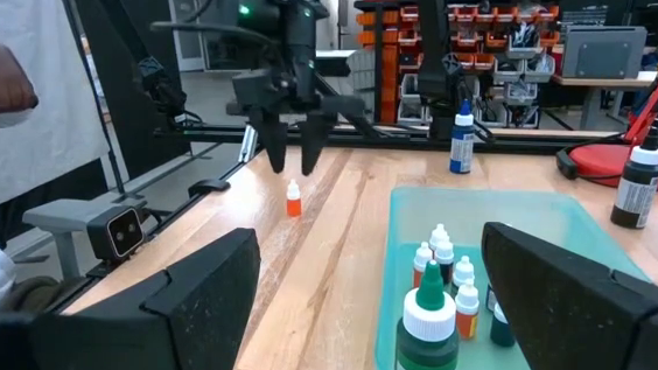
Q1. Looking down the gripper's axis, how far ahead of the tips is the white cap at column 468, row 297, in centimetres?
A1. 14.1

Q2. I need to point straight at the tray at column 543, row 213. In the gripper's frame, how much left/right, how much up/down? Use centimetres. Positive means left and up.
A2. [-20.5, -12.1]

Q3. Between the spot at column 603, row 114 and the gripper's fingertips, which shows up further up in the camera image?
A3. the spot at column 603, row 114

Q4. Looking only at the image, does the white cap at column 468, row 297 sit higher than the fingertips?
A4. no

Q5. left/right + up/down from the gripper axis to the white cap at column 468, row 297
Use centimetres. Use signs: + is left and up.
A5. [-9.2, -13.5]

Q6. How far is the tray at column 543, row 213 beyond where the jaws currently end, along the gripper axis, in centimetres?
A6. 25.5

